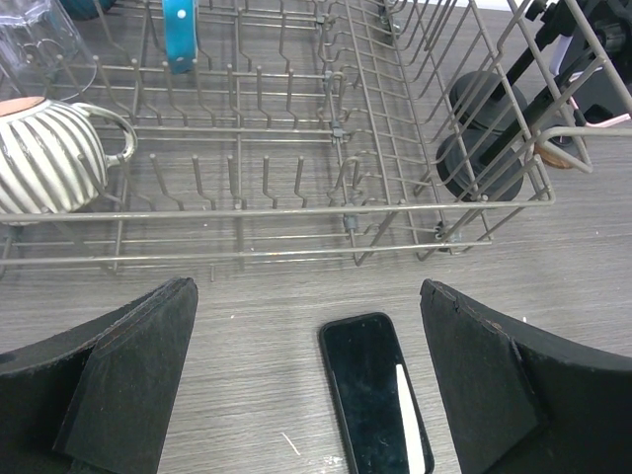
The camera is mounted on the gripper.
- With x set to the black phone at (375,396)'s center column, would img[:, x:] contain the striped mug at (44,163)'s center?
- no
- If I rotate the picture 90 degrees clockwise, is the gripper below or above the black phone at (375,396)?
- above
